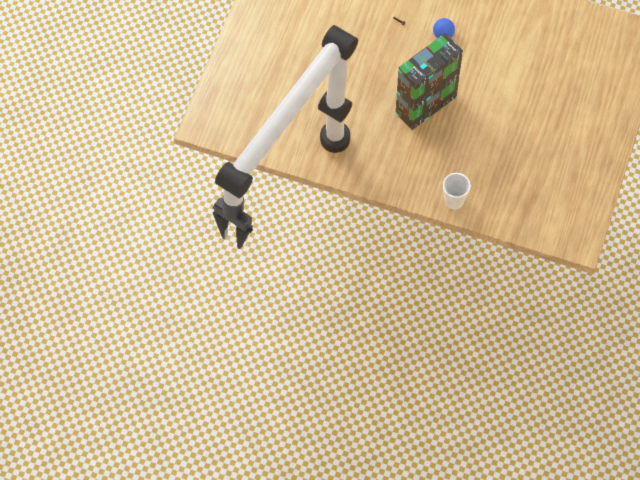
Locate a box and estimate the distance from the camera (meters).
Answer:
(428, 81), 3.825 meters

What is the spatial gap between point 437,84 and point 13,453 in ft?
5.553

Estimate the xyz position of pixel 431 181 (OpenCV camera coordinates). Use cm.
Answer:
(27.1, -14.2, 393.6)

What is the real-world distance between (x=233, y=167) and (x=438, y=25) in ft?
2.764

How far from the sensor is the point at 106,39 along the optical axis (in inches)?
204.48

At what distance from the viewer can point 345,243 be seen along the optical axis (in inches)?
192.52

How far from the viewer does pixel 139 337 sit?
4.772m

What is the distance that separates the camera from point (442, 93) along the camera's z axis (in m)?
3.945

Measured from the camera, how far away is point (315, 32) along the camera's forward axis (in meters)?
4.113

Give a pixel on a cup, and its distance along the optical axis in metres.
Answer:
[455, 190], 3.909 metres

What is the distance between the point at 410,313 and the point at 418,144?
933 mm

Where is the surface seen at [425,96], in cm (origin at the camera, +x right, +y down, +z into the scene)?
(25.3, -34.4, 388.4)

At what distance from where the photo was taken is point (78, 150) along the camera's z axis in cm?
503.0

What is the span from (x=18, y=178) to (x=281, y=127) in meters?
1.699

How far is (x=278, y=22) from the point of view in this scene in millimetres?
4126

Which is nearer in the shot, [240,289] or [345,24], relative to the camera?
[345,24]

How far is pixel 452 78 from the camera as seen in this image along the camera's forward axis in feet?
12.846

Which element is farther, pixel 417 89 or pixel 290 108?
pixel 417 89

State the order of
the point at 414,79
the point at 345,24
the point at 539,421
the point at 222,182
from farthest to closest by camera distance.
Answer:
the point at 539,421
the point at 345,24
the point at 414,79
the point at 222,182
